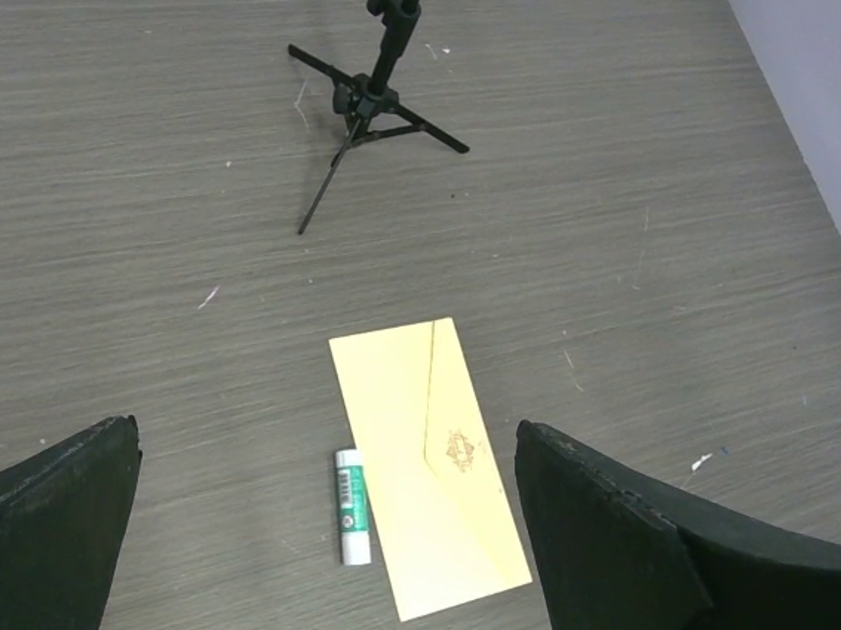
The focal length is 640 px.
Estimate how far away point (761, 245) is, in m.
0.653
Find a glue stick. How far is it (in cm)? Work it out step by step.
Position in the image: (352, 489)
Endpoints: (349, 449), (357, 563)
Size in pixels = sqrt((357 - 349)^2 + (563 - 449)^2) = 114 px
Actual size ≈ 8.1 cm
Depth = focal length * actual size / size in pixels = 640 * 8.1 / 114 = 45.5 cm
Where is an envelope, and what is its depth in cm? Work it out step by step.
Position in the image: (453, 549)
Endpoints: (391, 329), (466, 600)
Size in pixels = sqrt((466 - 391)^2 + (600 - 329)^2) = 281 px
Actual size ≈ 21.7 cm
Depth = focal length * actual size / size in pixels = 640 * 21.7 / 281 = 49.4 cm
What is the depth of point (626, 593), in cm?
9.5
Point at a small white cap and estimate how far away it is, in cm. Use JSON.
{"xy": [356, 541], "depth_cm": 45.6}
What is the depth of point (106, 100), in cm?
53.3
